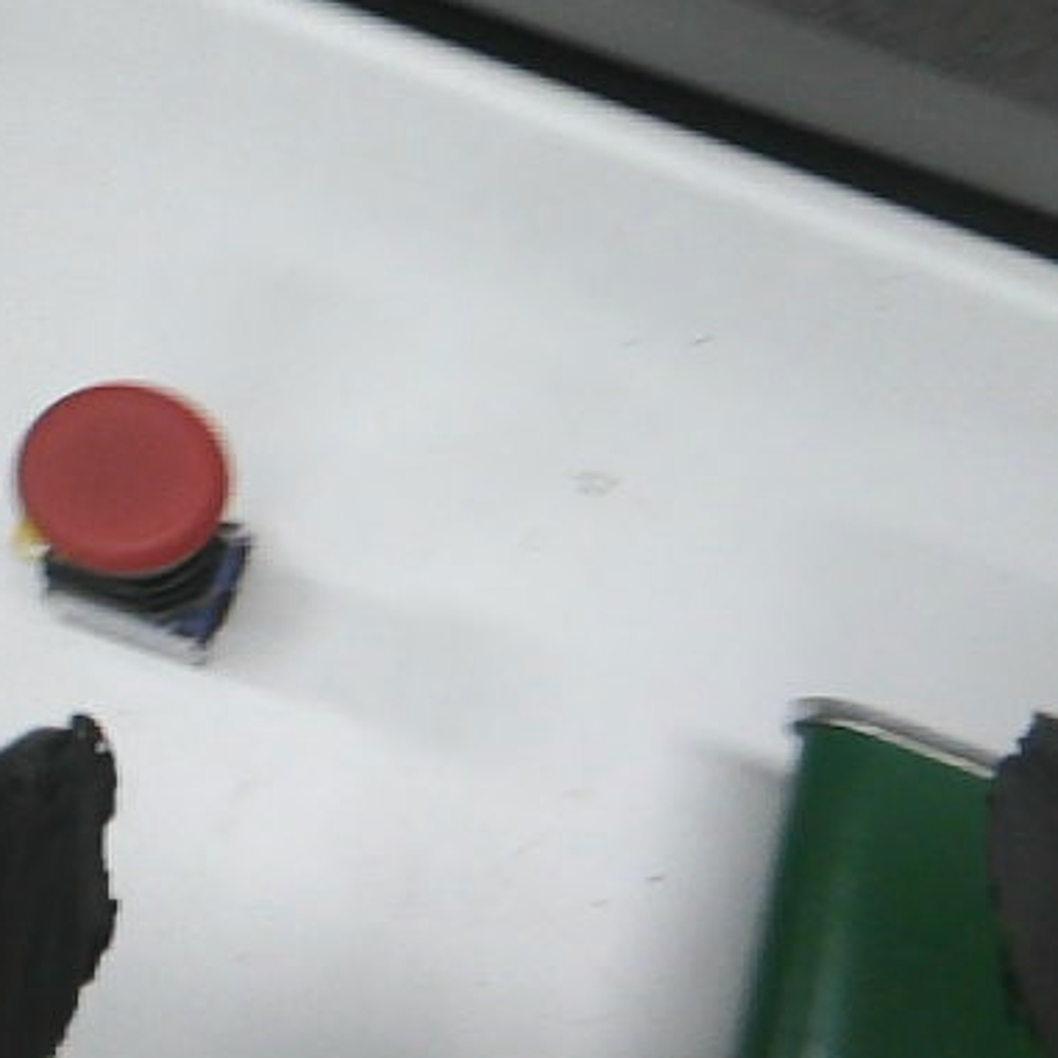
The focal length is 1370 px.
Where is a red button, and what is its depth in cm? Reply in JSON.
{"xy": [121, 466], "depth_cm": 25.2}
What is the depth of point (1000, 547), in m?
0.36
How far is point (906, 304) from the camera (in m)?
0.39
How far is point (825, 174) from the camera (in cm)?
40.4
